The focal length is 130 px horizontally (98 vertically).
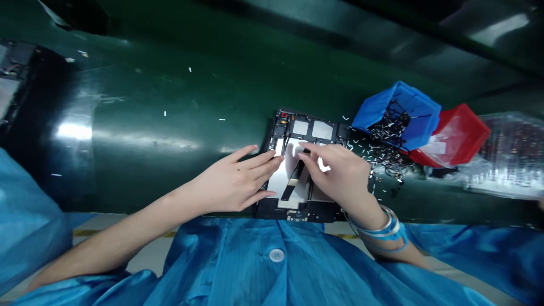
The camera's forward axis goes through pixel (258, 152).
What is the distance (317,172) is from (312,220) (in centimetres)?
12.2

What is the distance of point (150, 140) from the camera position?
210 millimetres

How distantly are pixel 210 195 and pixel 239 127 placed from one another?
0.15m

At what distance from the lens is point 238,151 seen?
16.7cm

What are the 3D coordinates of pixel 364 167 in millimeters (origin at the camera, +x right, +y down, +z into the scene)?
(130, 25, 162)

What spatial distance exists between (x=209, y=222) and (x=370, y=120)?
1.414 feet

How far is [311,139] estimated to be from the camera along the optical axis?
239 mm

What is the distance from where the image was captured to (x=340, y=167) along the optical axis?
0.15 meters

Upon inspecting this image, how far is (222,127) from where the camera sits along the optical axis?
0.766 ft

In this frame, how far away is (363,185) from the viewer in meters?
0.17

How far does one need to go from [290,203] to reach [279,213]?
1.08 inches

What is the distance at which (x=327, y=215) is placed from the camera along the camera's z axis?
230 mm

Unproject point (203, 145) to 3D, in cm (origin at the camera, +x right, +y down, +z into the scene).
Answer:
(-9.5, -1.4, 22.4)

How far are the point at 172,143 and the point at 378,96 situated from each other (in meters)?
0.40

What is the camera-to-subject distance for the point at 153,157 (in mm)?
208

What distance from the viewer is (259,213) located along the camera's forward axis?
0.21m

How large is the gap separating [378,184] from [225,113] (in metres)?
0.38

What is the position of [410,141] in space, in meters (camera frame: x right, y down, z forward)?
(0.301, -0.027, 0.262)
